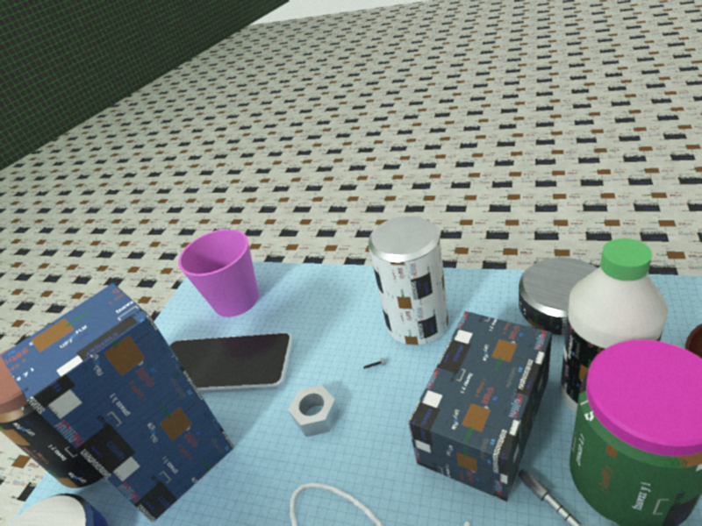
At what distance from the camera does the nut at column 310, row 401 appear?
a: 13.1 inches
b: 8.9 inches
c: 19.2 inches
c
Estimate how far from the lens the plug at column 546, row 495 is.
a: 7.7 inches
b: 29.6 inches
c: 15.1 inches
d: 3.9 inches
c
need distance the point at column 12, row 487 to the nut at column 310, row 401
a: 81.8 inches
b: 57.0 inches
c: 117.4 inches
b
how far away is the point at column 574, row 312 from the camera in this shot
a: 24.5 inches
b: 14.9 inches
b
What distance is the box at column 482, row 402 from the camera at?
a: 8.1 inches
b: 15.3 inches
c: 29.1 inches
b
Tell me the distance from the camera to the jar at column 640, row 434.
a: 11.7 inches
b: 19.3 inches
a
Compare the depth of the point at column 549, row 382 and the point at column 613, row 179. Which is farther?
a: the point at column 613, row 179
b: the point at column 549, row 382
a
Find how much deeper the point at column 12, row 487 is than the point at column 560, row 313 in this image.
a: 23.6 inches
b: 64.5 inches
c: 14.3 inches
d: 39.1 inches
d
